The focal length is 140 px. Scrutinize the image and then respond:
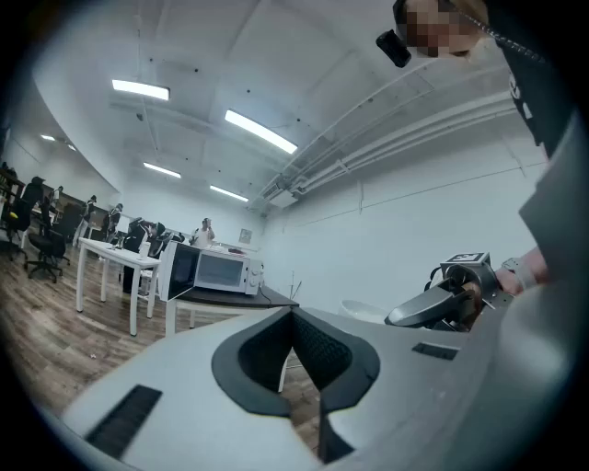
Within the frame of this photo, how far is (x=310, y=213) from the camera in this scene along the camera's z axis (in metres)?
3.40

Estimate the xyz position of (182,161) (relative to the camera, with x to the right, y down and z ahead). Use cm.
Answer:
(-350.6, -233.2, 332.6)

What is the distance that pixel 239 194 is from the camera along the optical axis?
13.937 ft

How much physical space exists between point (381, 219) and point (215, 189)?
4.40m

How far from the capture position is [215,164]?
3.50 m

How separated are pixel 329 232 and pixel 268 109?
8.786 ft

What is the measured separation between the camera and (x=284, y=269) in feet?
11.81

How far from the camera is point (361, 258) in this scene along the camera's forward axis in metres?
2.07

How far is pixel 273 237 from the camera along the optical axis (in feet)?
15.08

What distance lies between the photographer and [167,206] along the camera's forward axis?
369.5cm

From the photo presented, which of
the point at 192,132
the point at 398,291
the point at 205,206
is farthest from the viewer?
the point at 205,206

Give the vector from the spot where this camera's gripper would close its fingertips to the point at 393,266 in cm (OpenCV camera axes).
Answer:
(132.9, 36.0, 153.9)

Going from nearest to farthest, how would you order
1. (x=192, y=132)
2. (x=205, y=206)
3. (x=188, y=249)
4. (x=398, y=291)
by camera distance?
1. (x=188, y=249)
2. (x=398, y=291)
3. (x=192, y=132)
4. (x=205, y=206)

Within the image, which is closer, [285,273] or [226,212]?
[285,273]

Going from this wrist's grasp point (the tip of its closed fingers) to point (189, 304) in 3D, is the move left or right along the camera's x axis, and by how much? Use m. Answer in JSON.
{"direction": "left", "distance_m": 0.557}

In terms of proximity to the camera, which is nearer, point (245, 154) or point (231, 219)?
point (245, 154)

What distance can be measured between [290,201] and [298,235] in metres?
1.10

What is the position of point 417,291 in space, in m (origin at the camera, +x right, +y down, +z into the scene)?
(1.492, 0.676, 1.314)

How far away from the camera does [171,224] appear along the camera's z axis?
374.5 centimetres

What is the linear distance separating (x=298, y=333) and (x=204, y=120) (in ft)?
12.68

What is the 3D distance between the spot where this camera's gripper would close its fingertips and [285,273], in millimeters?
3532

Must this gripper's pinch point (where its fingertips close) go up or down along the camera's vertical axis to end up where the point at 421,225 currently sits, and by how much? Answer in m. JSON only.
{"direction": "up", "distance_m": 0.189}

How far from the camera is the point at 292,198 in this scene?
12.396ft

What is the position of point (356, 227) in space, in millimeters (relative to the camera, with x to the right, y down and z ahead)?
(1059, -146, 2288)

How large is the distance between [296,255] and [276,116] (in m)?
3.04

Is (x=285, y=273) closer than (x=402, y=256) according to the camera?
No

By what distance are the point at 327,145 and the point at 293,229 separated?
224.7 centimetres
